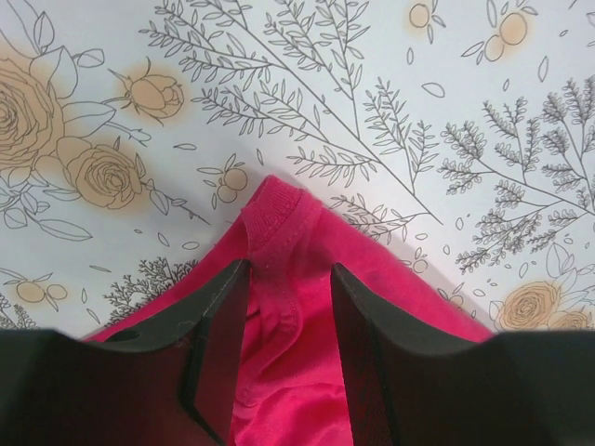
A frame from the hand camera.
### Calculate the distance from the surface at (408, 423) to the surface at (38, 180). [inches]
6.1 in

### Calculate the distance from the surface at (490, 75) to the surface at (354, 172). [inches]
2.8 in

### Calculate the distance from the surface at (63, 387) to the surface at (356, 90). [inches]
5.6 in

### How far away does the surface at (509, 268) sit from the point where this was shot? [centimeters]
20.2 cm

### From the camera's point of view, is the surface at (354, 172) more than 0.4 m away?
No

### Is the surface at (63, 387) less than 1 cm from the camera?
No

